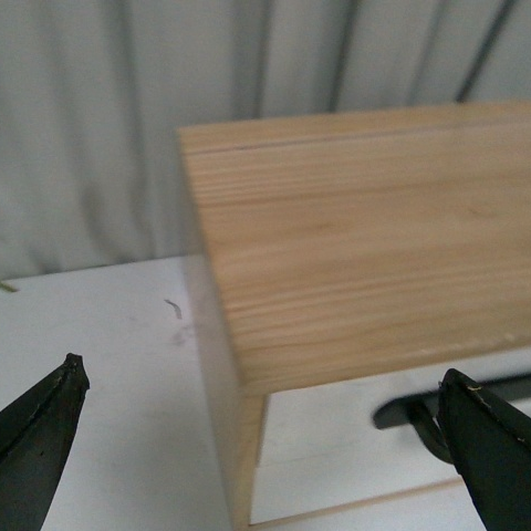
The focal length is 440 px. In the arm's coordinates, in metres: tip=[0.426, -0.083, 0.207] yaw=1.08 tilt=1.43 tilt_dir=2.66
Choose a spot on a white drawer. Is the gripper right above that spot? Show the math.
White drawer: pixel (336, 441)
Going straight down, the gripper lands at: (242, 514)
Error right in the picture ≈ 0.058 m
Error up in the picture ≈ 0.070 m
Picture right, in the arm's axes = (cos(yaw), sin(yaw)) = (cos(1.08), sin(1.08)) = (0.471, 0.882)
Picture up, in the arm's axes = (-sin(yaw), cos(yaw)) = (-0.882, 0.471)
Move = error right · picture right + error up · picture up = 0.058 · (0.471, 0.882) + 0.070 · (-0.882, 0.471) = (-0.034, 0.084) m
New position = tip + move = (0.426, -0.083) + (-0.034, 0.084) = (0.392, 0.001) m
Distance to move = √((-0.034)² + 0.084²) = 0.091 m
Lined up (within 0.02 m)? 0.091 ≥ 0.02, so no
